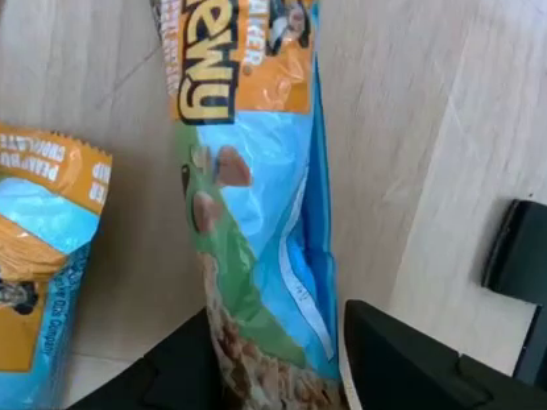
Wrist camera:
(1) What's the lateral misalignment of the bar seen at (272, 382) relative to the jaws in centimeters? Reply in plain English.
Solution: To be in line with the bar seen at (272, 382), the fingertips should slide 0.5 centimetres to the left.
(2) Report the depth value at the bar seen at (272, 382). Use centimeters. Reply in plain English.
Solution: From the viewpoint of this photo, the bar seen at (272, 382) is 7.5 centimetres away.
